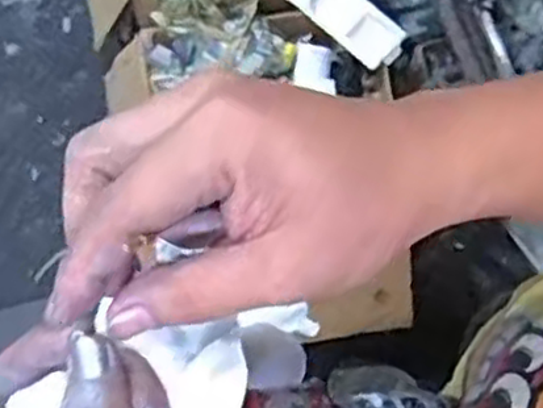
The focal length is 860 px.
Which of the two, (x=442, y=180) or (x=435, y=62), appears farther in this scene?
(x=435, y=62)

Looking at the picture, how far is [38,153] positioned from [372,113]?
1.18 m

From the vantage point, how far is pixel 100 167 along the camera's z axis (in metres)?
0.29

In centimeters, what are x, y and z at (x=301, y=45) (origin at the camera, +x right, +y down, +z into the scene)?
(4.3, -22.2, 120.3)

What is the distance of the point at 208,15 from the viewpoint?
123.0cm

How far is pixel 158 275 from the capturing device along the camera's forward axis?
0.29 m

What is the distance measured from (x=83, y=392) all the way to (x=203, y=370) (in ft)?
0.16

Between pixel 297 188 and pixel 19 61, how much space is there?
1281mm

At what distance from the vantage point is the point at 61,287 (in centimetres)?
27.8

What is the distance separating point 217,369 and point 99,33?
108.0 centimetres

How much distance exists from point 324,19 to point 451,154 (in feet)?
3.19

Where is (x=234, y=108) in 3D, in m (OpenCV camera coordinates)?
(-0.012, -0.030, 0.272)

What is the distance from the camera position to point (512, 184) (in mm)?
311

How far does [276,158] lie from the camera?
27.1 centimetres

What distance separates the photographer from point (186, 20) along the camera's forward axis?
4.031ft

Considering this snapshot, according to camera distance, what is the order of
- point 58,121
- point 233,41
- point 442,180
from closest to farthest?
point 442,180, point 233,41, point 58,121

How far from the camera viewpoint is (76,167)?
0.956 feet

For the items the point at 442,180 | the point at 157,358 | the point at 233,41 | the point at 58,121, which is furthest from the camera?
the point at 58,121

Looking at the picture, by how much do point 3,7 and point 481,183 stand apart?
134.0 cm

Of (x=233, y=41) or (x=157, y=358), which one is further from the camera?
(x=233, y=41)

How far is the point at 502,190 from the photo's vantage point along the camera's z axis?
1.025 ft

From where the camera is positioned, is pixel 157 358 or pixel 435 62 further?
pixel 435 62

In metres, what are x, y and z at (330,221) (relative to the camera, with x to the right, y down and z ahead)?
(0.019, 0.006, 0.279)
